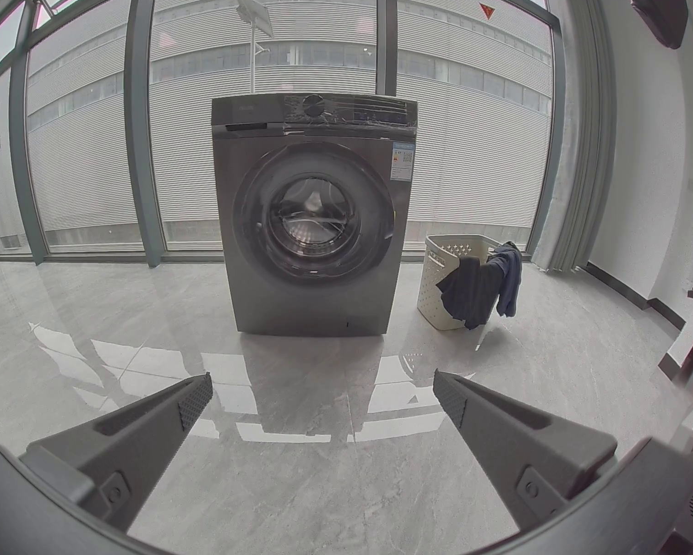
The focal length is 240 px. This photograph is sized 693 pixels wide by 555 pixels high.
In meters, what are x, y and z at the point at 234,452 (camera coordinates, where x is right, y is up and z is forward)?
(-0.273, -0.458, 0.497)

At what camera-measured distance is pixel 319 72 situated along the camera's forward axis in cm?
102.0

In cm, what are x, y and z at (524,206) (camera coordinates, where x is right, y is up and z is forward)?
(146.4, 54.1, 166.0)

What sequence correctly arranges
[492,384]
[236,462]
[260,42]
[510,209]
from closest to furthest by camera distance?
[236,462] < [492,384] < [260,42] < [510,209]

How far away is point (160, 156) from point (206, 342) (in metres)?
1.206

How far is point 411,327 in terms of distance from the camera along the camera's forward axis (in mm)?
1018

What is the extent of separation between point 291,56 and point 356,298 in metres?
1.311

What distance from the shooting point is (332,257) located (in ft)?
2.477

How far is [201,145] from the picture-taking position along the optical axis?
111.6 centimetres

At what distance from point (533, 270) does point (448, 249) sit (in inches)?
46.19

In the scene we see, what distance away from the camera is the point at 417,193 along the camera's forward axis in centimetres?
148.6

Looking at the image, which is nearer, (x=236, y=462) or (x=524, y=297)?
(x=236, y=462)

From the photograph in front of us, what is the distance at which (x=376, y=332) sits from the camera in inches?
36.91

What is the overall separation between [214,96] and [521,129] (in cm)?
208.3

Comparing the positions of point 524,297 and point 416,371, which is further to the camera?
point 524,297

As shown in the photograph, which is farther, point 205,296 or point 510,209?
point 510,209

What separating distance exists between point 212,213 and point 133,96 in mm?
890

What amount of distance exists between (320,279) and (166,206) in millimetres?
1283

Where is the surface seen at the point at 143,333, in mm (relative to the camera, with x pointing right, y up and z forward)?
(-844, -256, 781)

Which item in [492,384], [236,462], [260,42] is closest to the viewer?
[236,462]

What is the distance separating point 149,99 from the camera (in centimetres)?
90.0

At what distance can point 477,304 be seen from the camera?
88.4cm

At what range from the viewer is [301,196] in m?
0.665
